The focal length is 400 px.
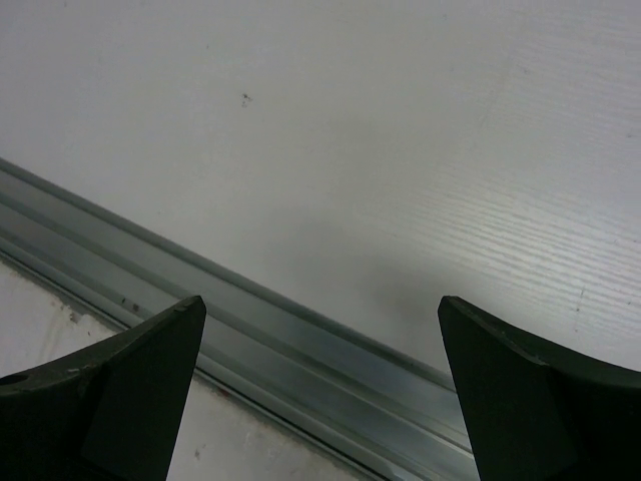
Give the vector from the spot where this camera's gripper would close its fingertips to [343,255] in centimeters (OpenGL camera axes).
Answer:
(1.3, 1.6, -9.9)

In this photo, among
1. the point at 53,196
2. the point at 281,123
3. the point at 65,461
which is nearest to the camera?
the point at 65,461

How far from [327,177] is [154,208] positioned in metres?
0.137

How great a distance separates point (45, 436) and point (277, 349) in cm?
19.7

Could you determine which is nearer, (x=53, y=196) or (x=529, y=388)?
(x=529, y=388)

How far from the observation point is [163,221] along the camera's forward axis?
0.293 meters

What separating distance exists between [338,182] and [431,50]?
9.7 cm

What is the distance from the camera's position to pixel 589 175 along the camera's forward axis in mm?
207

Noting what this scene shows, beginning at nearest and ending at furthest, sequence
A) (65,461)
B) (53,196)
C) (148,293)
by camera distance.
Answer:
(65,461), (148,293), (53,196)

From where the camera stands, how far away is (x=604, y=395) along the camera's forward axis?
60mm

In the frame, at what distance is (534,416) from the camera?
8.1 centimetres

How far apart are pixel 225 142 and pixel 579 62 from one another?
0.723 feet

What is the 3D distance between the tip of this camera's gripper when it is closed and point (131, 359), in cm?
7.0

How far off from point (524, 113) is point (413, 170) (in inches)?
2.67

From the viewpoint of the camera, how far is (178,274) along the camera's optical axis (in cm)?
28.7

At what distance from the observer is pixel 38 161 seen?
339 mm

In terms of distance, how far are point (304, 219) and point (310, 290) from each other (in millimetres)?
45

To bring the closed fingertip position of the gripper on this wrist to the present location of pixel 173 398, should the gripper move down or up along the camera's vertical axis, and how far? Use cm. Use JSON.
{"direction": "down", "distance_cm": 2.4}

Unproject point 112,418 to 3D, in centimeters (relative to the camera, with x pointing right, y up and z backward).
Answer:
(-4.7, -3.9, -8.7)

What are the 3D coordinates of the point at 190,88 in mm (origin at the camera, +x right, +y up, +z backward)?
(-100, 115, -291)

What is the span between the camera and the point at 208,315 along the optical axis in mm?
278

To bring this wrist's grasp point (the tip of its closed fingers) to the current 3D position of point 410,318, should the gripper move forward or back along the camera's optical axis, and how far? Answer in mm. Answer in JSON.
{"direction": "forward", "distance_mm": 84}

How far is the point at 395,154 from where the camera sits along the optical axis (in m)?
0.240

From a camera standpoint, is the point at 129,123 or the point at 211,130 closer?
the point at 211,130

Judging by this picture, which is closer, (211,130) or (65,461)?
(65,461)

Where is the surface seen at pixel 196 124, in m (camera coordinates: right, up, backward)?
(-0.094, 0.087, -0.287)

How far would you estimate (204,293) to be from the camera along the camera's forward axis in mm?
280
